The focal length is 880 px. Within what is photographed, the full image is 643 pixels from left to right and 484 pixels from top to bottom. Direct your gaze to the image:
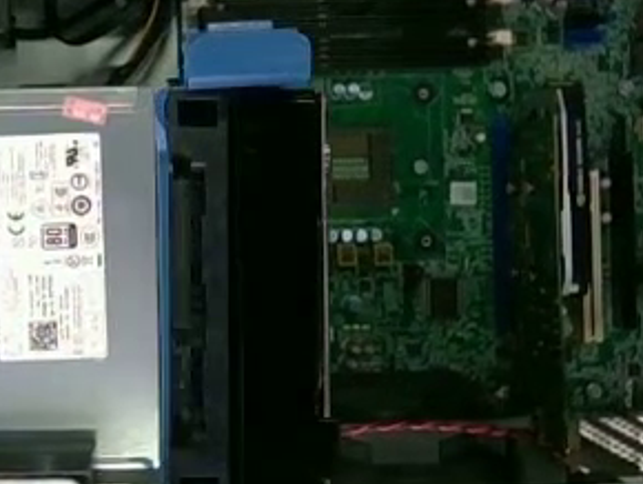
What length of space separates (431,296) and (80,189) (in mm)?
218

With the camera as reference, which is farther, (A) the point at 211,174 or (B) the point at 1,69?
(B) the point at 1,69

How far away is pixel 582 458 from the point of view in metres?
0.389

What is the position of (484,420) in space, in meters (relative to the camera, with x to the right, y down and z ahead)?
(0.055, 0.061, 0.318)

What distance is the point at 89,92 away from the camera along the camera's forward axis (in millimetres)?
293

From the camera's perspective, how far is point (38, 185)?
11.47 inches

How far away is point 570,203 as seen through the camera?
15.59 inches

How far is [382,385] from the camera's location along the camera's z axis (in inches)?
15.20

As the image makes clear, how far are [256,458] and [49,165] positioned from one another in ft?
0.622

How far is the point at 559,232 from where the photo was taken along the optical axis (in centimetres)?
39.6

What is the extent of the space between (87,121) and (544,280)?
0.723 feet

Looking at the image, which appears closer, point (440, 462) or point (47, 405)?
point (47, 405)

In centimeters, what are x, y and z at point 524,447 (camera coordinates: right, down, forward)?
(6.9, 7.1, 32.4)

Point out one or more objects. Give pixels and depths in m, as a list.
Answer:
- power supply (36, 265): 0.292 m
- motherboard (457, 223): 0.460 m
- disk (247, 331): 0.131 m

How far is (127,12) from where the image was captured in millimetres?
421

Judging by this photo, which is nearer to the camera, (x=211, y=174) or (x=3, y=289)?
(x=211, y=174)

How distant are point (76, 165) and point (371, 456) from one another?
14.2 cm

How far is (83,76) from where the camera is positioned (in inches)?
17.09
